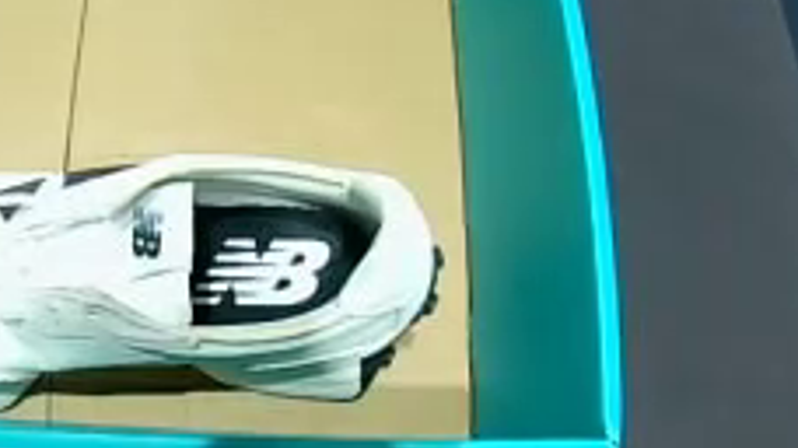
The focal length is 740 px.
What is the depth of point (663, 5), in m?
0.428
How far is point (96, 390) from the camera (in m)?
0.356
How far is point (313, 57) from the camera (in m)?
0.386
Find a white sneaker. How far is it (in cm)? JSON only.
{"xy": [113, 274], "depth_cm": 25.8}
